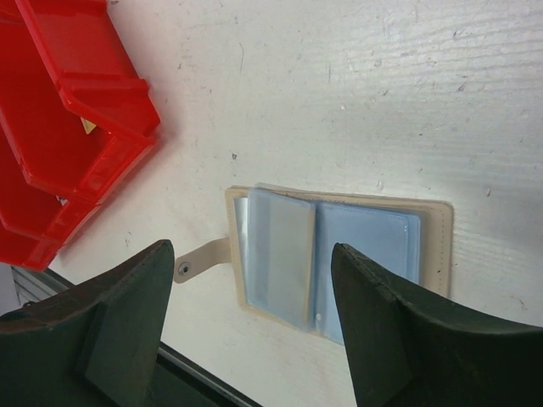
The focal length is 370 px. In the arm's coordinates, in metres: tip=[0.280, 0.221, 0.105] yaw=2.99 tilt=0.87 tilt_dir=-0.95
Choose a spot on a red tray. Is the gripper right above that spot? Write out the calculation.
Red tray: pixel (40, 170)
Spot straight below the gripper: (355, 196)
Error right in the image: about -0.274 m
Error up in the image: about -0.008 m (as if seen from straight overhead; perspective puts the point's pixel above the landing spot)
Image right, in the arm's axes = (cos(yaw), sin(yaw)) = (cos(2.99), sin(2.99)) = (-0.989, 0.151)
Image up, in the arm's axes = (-sin(yaw), cos(yaw)) = (-0.151, -0.989)
Move = error right * image right + error up * image up = -0.274 * (-0.989, 0.151) + (-0.008) * (-0.151, -0.989) = (0.272, -0.033) m
Goal = tip + move = (0.280, 0.221) + (0.272, -0.033) = (0.552, 0.188) m
Length of the move = sqrt(0.272^2 + (-0.033)^2) = 0.274 m
Lined up (within 0.02 m)? 0.274 >= 0.02, so no
